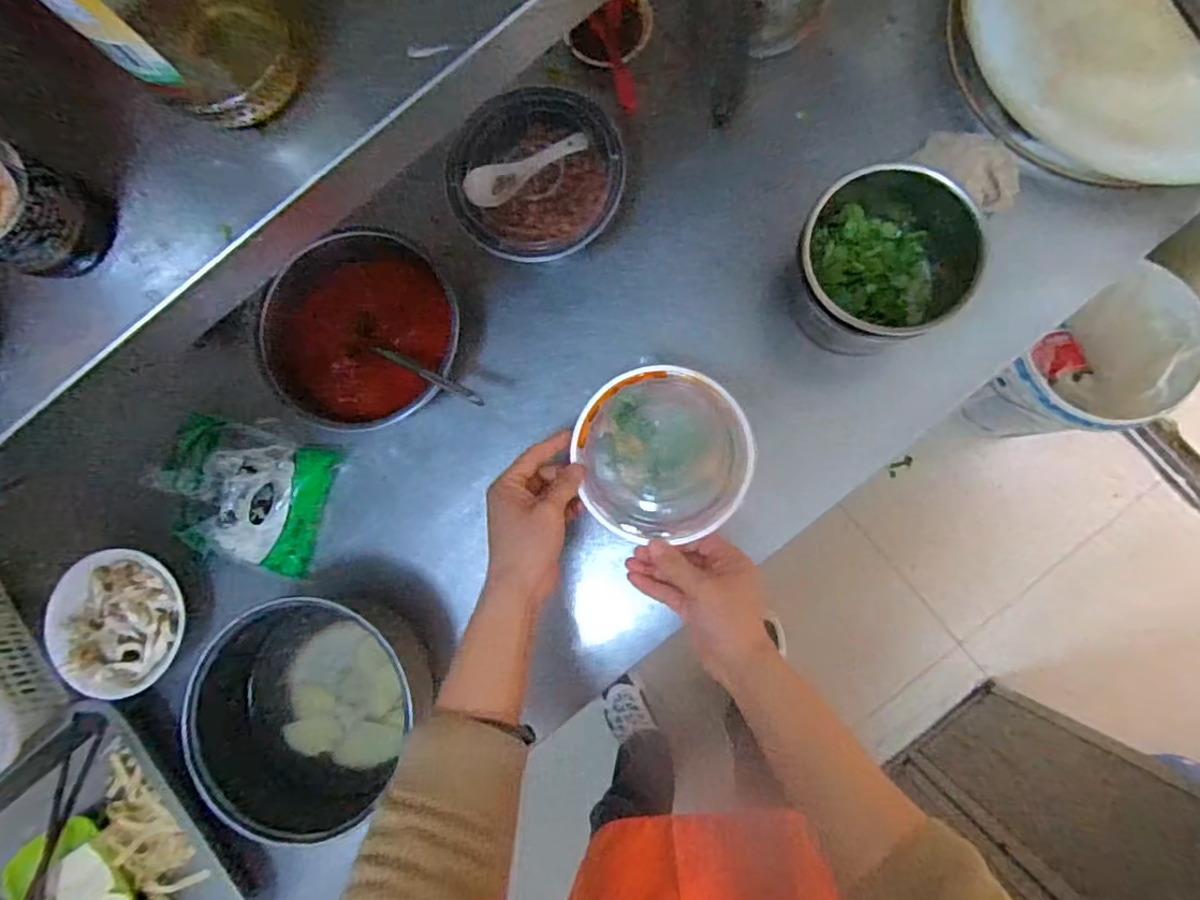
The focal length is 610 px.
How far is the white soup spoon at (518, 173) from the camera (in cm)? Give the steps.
Opposite edges: (462, 190), (588, 146)
Physical size across the line of sight ≈ 13.4 cm
Apparent size = √((588 − 462)² + (190 − 146)²) = 133 px
Depth = focal length × physical size ÷ apparent size = 610 × 13.4 ÷ 133 = 61.5 cm
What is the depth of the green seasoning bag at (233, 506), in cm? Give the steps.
Opposite edges: (150, 473), (321, 523)
Physical size across the line of sight ≈ 18.7 cm
Apparent size = √((321 − 150)² + (523 − 473)²) = 178 px
Depth = focal length × physical size ÷ apparent size = 610 × 18.7 ÷ 178 = 64.1 cm
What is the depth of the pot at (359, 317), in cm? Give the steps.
Opposite edges: (255, 331), (460, 331)
Physical size across the line of sight ≈ 21.5 cm
Apparent size = 460 − 255 = 205 px
Depth = focal length × physical size ÷ apparent size = 610 × 21.5 ÷ 205 = 64.0 cm
